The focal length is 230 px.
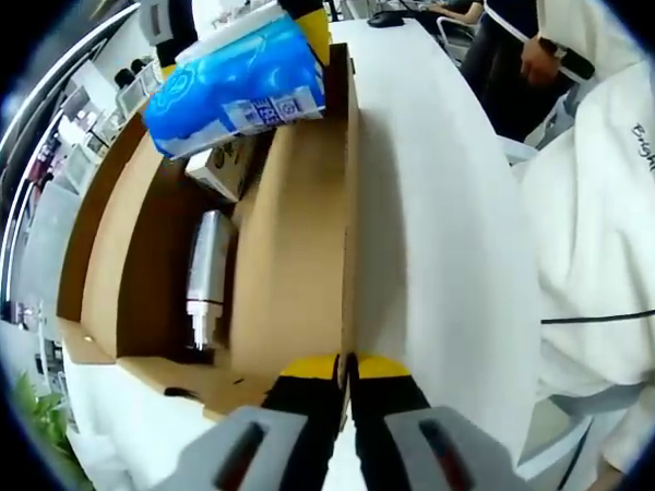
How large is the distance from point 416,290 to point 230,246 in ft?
0.545

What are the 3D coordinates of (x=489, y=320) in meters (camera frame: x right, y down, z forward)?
(0.124, 0.056, 0.138)

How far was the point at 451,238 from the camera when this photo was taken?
6.56 inches

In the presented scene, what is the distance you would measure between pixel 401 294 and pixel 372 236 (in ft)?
0.167

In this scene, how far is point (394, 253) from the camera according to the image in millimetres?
173

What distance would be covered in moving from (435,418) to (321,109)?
129mm

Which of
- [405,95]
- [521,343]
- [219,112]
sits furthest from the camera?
[405,95]

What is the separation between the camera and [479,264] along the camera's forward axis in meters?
0.154

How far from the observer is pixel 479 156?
185 mm

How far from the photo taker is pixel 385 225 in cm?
18.2

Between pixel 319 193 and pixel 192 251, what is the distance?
4.84 inches

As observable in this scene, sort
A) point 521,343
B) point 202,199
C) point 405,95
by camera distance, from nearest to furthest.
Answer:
point 521,343 < point 202,199 < point 405,95

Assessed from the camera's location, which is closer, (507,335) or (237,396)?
(237,396)

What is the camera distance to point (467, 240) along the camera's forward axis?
0.163 metres

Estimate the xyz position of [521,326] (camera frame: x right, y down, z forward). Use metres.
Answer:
(0.155, 0.064, 0.128)

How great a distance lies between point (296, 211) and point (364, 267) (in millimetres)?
78

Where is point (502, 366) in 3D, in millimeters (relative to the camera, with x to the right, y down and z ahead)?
(135, 93, 122)

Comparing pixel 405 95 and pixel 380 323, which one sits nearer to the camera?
pixel 380 323

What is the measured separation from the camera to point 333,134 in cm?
22.4

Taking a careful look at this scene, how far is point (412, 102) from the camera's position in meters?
0.228

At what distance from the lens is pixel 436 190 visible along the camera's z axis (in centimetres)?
18.3

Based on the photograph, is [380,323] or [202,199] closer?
[380,323]

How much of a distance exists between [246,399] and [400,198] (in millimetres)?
185
